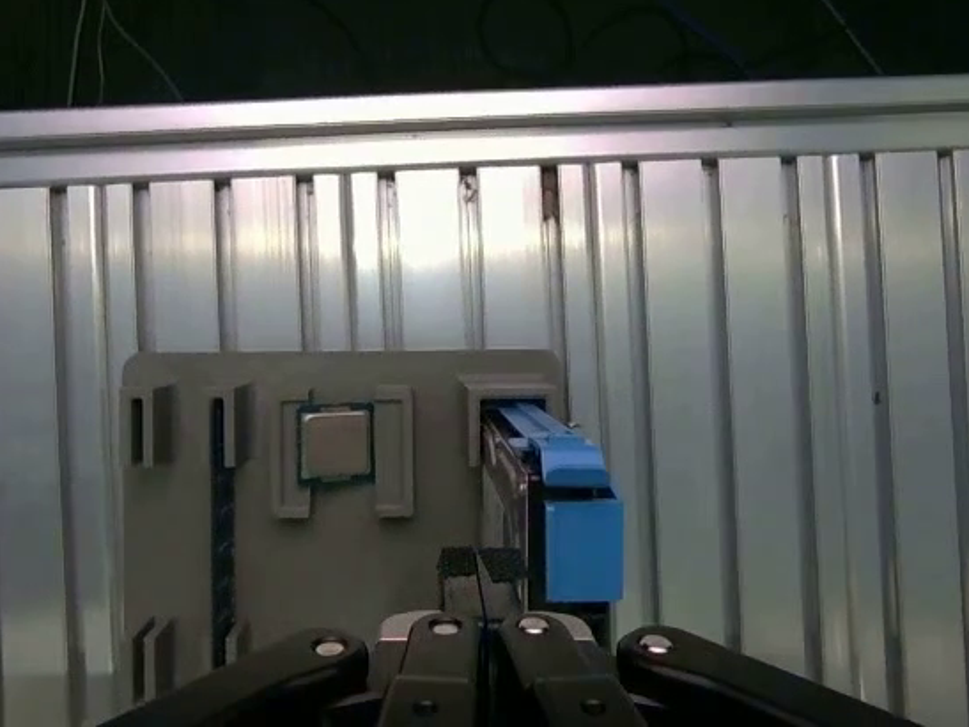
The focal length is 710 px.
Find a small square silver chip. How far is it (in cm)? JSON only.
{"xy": [332, 445], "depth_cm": 32.2}
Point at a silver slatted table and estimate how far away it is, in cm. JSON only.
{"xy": [789, 406], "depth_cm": 34.8}
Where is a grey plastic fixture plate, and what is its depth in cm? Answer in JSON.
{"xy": [348, 586], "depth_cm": 33.1}
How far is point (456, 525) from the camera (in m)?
0.331
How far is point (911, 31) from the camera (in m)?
1.204
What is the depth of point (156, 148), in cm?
34.5
